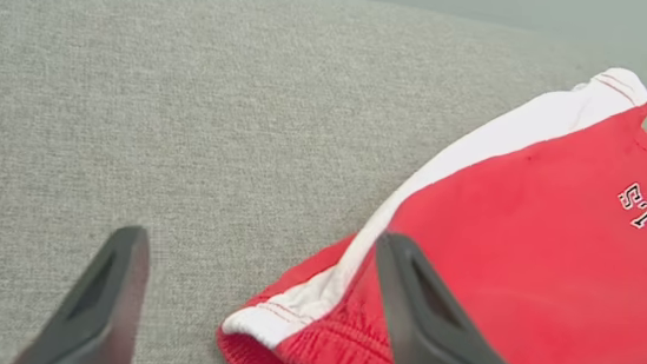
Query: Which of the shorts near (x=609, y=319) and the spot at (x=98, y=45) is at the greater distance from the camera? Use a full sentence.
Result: Of the shorts near (x=609, y=319) and the spot at (x=98, y=45), the more distant from the viewpoint is the spot at (x=98, y=45).
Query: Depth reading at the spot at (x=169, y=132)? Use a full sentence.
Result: The z-distance from the camera to the spot at (x=169, y=132) is 239 mm.
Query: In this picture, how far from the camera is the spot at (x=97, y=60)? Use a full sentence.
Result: From the lens, the spot at (x=97, y=60) is about 255 mm away.
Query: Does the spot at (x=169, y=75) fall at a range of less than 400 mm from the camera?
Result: Yes.
